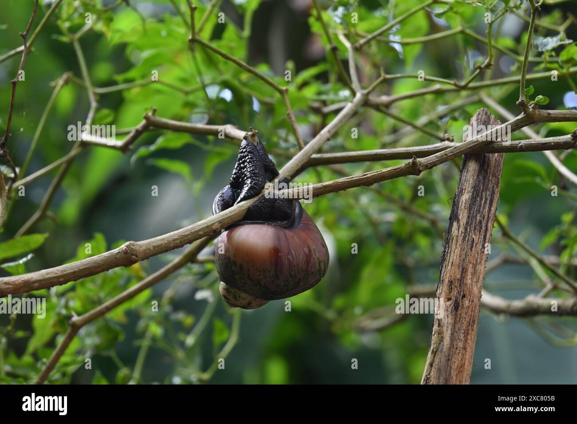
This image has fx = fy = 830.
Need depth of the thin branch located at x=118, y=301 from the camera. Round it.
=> 42 centimeters
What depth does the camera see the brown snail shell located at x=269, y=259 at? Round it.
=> 34 centimeters
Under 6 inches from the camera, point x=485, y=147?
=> No
